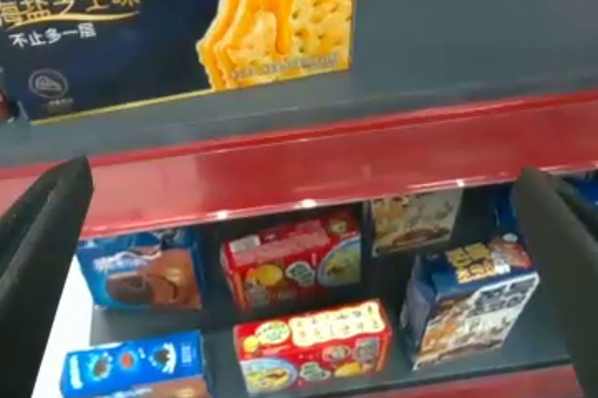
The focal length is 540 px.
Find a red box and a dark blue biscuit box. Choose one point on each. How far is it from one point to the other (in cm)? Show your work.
Red box: pixel (312, 347), depth ≈ 51.5 cm
Dark blue biscuit box: pixel (135, 380), depth ≈ 50.3 cm
Offset across the image ≈ 16.9 cm
Depth offset = 51.5 - 50.3 = 1.2 cm
Straight-line distance = √(offset across the image² + depth offset²) = √(16.9² + 1.2²) = 16.9 cm
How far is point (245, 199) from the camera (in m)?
0.254
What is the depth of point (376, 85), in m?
0.251
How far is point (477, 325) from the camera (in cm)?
52.3
